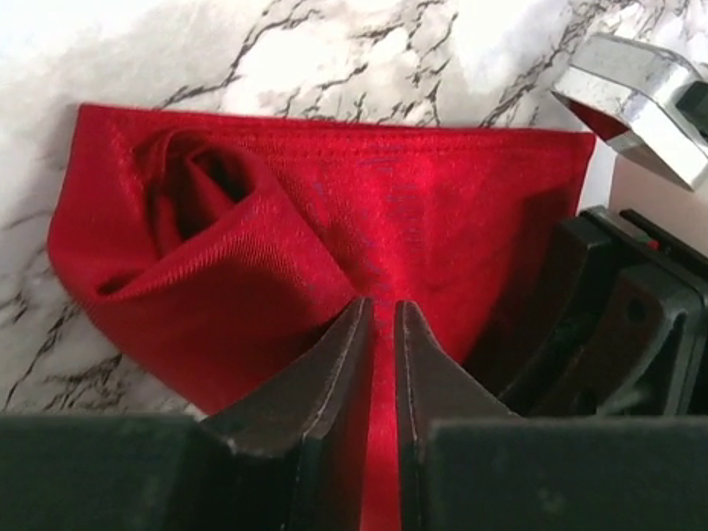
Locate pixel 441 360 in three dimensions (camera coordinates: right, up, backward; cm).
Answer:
(1.5, -1.6, -10.2)

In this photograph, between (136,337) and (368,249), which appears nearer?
(136,337)

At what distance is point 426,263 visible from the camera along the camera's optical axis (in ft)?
0.633

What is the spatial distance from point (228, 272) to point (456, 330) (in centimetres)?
11.1

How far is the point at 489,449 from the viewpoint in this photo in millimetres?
32

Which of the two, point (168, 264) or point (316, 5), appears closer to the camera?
point (168, 264)

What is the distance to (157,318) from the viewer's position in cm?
12.5

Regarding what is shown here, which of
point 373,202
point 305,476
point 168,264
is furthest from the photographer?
point 373,202

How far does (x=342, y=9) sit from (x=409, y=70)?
29 millimetres

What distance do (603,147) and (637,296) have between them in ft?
0.361

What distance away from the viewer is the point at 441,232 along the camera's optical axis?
193 mm

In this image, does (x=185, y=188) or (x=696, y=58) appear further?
(x=696, y=58)

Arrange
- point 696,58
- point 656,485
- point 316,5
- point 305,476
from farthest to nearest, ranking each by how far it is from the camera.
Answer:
point 696,58, point 316,5, point 305,476, point 656,485

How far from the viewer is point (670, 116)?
155 millimetres

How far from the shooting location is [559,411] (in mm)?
189

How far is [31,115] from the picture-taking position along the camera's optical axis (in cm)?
11.1

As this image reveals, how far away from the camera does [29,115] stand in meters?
0.111

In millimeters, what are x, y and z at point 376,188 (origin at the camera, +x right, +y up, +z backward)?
(6, 22, -168)

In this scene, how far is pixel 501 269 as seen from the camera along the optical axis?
8.65 inches

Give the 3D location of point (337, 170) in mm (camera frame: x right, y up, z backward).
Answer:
(-4, 25, -158)

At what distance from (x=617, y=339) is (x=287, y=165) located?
11.0 centimetres

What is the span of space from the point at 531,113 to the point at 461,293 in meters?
0.071

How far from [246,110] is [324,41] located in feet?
0.089
